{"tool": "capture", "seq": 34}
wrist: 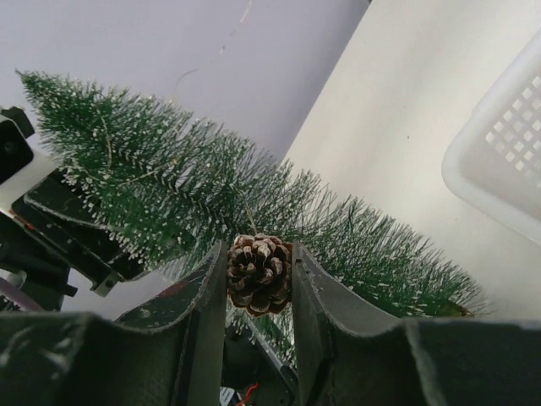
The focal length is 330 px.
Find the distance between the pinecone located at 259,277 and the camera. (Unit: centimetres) 14.2 cm.
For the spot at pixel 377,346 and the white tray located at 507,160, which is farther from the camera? The white tray located at 507,160.
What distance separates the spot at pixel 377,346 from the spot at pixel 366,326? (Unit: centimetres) 2.6 cm.
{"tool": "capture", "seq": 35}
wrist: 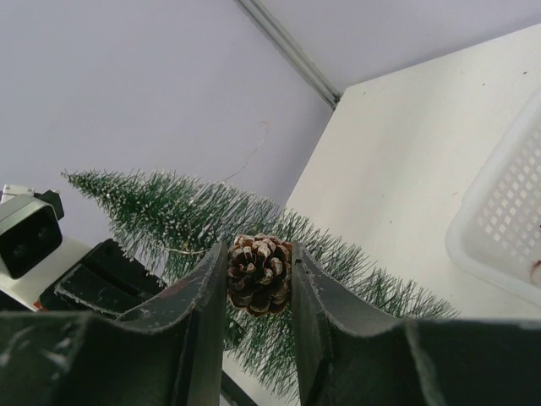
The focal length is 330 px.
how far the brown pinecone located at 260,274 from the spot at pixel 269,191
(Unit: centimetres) 67.7 cm.
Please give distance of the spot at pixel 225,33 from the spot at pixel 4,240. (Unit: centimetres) 66.9 cm.
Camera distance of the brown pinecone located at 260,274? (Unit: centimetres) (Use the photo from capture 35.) 13.8 cm.
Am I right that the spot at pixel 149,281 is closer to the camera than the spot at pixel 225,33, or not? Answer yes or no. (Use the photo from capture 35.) Yes.
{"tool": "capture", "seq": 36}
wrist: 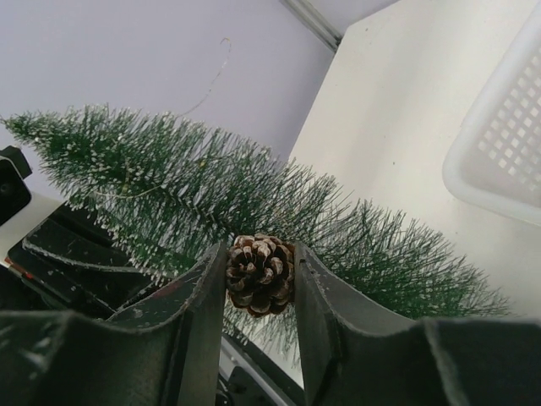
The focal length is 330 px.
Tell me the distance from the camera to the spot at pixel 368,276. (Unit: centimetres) 19.3 cm.
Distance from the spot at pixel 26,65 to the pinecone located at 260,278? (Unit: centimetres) 61.3 cm.
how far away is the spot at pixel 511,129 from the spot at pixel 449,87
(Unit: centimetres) 20.0 cm.
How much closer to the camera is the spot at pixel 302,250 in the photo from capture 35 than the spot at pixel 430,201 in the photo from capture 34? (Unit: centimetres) 25.5 cm.
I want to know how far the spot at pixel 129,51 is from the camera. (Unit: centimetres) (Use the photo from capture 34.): 59.1 cm.
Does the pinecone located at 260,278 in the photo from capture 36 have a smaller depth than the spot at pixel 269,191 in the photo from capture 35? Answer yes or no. Yes.
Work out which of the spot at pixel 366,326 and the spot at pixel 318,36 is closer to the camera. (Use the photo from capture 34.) The spot at pixel 366,326.
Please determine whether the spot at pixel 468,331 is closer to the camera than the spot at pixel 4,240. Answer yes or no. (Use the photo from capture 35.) Yes.
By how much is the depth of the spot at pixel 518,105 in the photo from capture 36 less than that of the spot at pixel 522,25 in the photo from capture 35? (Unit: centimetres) 25.1 cm.
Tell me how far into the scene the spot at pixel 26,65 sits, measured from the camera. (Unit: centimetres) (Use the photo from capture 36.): 53.1 cm.
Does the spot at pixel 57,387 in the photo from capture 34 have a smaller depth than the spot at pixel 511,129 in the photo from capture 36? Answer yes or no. Yes.
